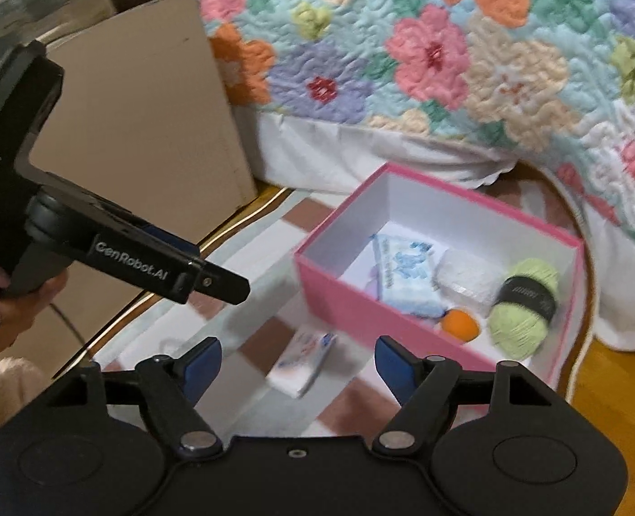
[request] Estimate, in the real 3D scene, the distance from the spot at pixel 252,204 to the spot at pixel 576,155.
A. 1.457 meters B. 0.509 meters C. 0.861 meters
[reply] B. 0.509 meters
[request] Check which of the spot at pixel 576,155 and the spot at pixel 351,62 is farther from the camera.
A. the spot at pixel 576,155 B. the spot at pixel 351,62
[reply] B. the spot at pixel 351,62
[request] Compared with the spot at pixel 348,303, is the spot at pixel 191,182 farther from the camera?
A. Yes B. No
[reply] A. Yes
[request] Who is nearer to the camera, the spot at pixel 113,302 or the spot at pixel 252,204?
A. the spot at pixel 113,302 B. the spot at pixel 252,204
[reply] A. the spot at pixel 113,302
[request] Next, the distance between the spot at pixel 348,303 and the spot at pixel 351,62.
A. 0.077 meters B. 0.353 meters C. 0.165 meters
[reply] B. 0.353 meters
[request] What's the distance from my viewpoint to the spot at pixel 479,262?
A. 0.240 meters B. 0.406 meters
[reply] B. 0.406 meters
